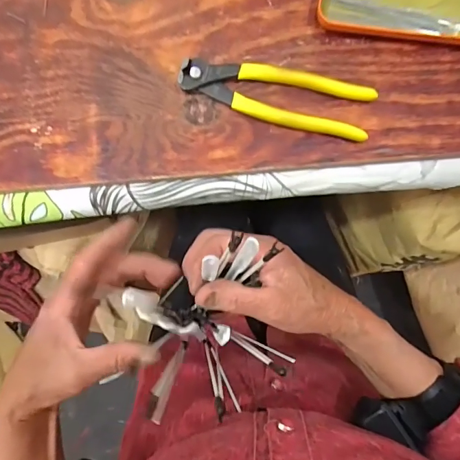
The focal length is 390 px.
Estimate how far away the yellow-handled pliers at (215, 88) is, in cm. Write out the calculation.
Edge pixels: (180, 87), (366, 132)
True size across the view: about 16.5 cm
Apparent size = sqrt((366 - 180)^2 + (132 - 87)^2) = 191 px
Distance from the camera = focal length * true size / apparent size = 390 * 16.5 / 191 = 33.7 cm
